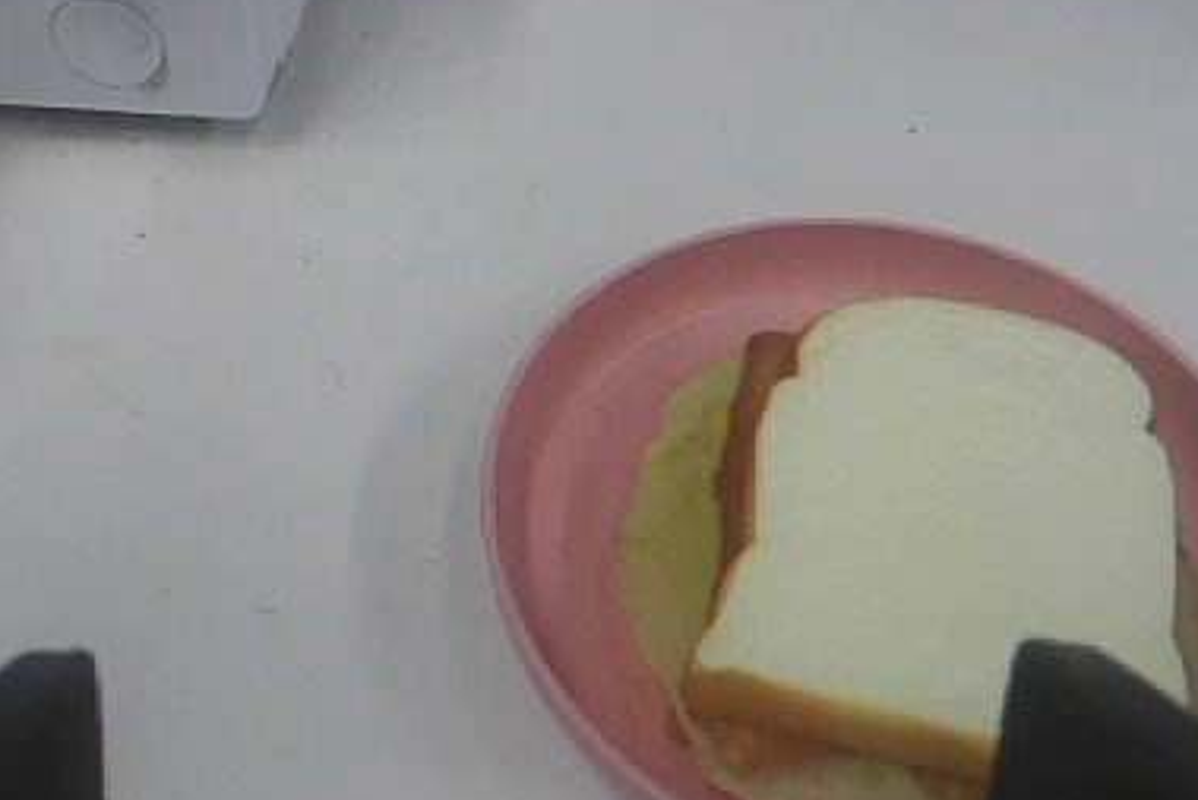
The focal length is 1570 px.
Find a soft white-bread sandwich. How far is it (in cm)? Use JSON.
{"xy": [962, 488], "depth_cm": 39.0}
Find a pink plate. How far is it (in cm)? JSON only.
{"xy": [589, 393], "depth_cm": 45.6}
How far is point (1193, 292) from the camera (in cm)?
50.3
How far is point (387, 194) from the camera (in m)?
0.527
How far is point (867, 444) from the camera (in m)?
0.399
